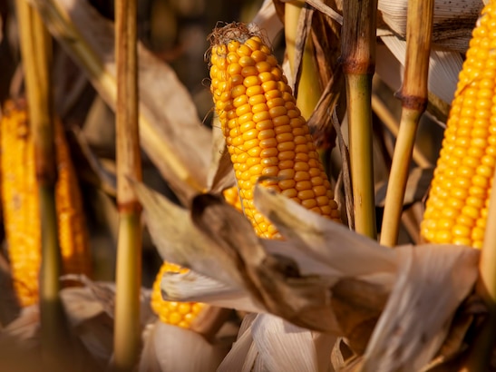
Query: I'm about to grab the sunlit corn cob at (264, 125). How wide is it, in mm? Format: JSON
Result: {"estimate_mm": 47}
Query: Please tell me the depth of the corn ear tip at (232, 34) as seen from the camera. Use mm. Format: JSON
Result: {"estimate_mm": 619}
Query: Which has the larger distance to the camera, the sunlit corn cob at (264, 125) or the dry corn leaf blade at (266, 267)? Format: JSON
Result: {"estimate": "sunlit corn cob"}
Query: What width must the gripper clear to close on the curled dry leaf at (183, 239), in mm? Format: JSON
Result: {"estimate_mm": 45}
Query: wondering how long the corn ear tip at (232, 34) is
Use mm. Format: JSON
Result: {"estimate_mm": 33}
